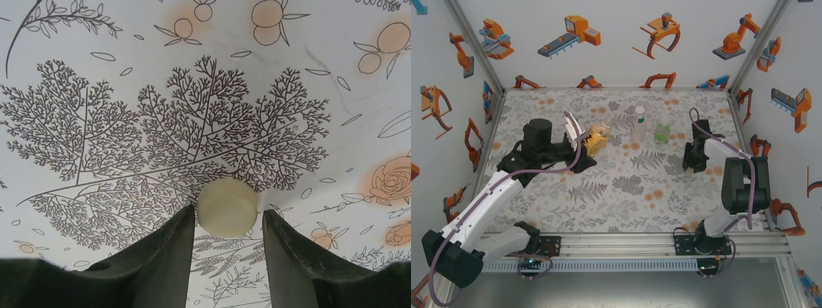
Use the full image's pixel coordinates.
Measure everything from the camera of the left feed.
Is the pale yellow cap near (227, 209) at a distance of less than 1 inch from the tips of the gripper fingers? (yes/no)

Yes

